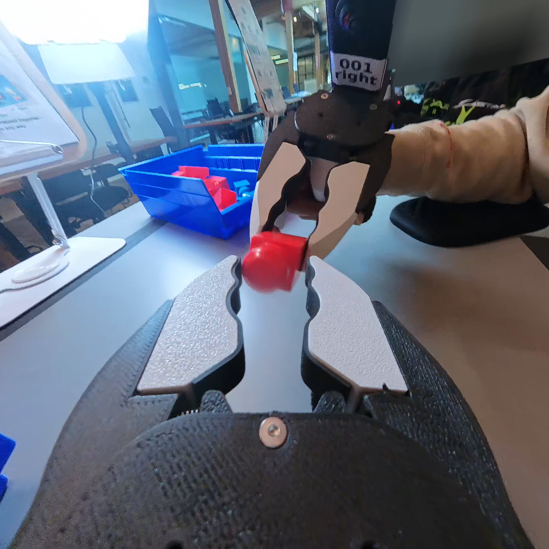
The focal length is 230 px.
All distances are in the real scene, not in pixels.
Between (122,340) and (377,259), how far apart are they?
0.304 m

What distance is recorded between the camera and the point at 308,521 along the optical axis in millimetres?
39

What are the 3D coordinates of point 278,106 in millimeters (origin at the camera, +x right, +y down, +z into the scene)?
(18, -799, 1093)

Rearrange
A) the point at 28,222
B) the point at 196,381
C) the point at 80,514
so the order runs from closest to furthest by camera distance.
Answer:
the point at 80,514 < the point at 196,381 < the point at 28,222

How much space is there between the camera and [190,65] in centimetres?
480.8

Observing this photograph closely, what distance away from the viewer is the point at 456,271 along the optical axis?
0.831 ft

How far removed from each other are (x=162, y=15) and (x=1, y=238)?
528.7cm

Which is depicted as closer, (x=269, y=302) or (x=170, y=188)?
(x=269, y=302)

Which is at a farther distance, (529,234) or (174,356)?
(529,234)

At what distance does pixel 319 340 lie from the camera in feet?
0.251

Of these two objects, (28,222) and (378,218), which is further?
(28,222)

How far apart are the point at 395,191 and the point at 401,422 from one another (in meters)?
0.289

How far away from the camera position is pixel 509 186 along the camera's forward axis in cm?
28.7

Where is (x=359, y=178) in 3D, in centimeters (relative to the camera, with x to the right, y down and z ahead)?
(6.3, -7.1, 17.0)

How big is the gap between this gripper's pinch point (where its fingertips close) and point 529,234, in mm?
527

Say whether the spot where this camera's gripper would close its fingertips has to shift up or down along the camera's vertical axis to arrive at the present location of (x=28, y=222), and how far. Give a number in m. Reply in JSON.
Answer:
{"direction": "up", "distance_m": 0.421}

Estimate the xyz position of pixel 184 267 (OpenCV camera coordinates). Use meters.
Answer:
(-0.131, -0.011, 0.336)

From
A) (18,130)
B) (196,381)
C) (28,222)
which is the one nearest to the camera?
(196,381)

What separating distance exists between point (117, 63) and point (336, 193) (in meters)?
0.723

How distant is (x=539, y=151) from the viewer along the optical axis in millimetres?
257

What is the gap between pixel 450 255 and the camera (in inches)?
10.90

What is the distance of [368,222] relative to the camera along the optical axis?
0.366 meters

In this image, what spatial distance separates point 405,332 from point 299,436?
0.052 metres

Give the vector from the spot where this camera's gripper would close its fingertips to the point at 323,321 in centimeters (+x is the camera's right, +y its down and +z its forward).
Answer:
(1.8, 2.6, -6.1)

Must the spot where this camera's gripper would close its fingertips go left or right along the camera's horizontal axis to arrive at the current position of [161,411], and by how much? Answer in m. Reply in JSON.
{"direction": "left", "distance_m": 0.028}

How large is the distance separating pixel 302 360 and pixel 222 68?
20.247ft

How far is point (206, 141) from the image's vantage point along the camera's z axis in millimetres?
4259
